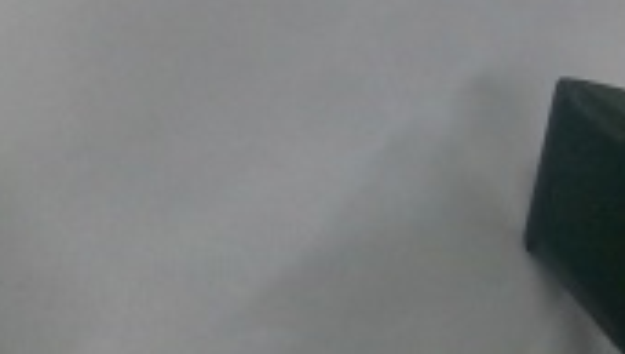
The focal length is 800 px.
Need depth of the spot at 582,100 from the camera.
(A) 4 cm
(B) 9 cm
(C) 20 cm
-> B
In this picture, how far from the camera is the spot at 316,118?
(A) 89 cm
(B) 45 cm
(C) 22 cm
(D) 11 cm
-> D
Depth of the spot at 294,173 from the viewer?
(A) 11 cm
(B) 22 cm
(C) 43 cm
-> A
